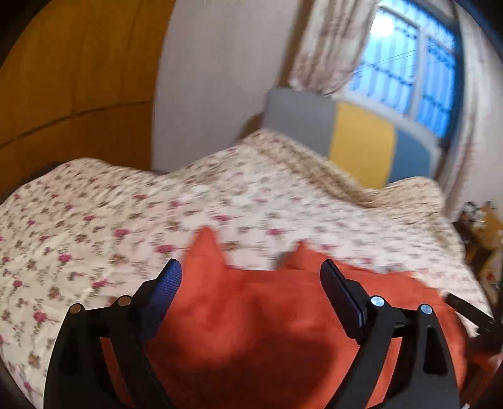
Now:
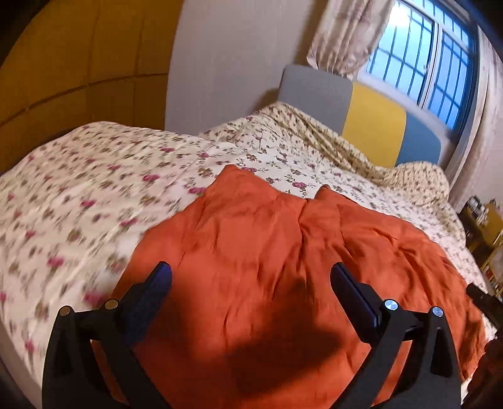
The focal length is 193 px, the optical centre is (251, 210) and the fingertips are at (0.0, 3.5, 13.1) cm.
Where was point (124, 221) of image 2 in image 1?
[96, 282]
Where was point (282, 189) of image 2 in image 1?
[255, 240]
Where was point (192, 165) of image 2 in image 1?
[162, 217]
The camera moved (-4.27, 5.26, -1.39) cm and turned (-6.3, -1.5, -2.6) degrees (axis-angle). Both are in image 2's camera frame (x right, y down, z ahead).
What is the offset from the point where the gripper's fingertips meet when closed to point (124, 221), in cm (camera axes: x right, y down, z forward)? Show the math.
Match in image 1: (96, 282)
Lens distortion: too large to triangulate
Depth by eye: about 21.5 cm
Right of the camera: about -16.8 cm
Down from the camera: about 1.5 cm
From the fingertips = (right, down, depth) - fingertips = (-16.8, 1.5, 21.5) - (0.0, 3.5, 13.1) = (-16.8, -2.0, 8.4) cm
Between the fingers? no
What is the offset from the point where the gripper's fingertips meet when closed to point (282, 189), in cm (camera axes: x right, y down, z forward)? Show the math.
Match in image 1: (255, 240)
Lens distortion: small
Corrected for the turn = (255, 240) rotated by (6.3, 1.5, 2.6) degrees = (259, 219)
Shift in y = 219 - 189 = 30 px
Pixels from centre = 219 - 210 = 9 px
Depth = (focal length * move down - pixels from centre * move ahead) / shift = (193 * 5.26 - 9 * (-1.39)) / 30 = (1015.18 - (-12.51)) / 30 = 1027.69 / 30 = 34.3 cm
Right of the camera: about 5.7 cm
Down from the camera: about -3.7 cm
From the fingertips = (right, down, depth) - fingertips = (5.7, -3.7, 34.3) - (0.0, 3.5, 13.1) = (5.7, -7.2, 21.2) cm
Between the fingers? no
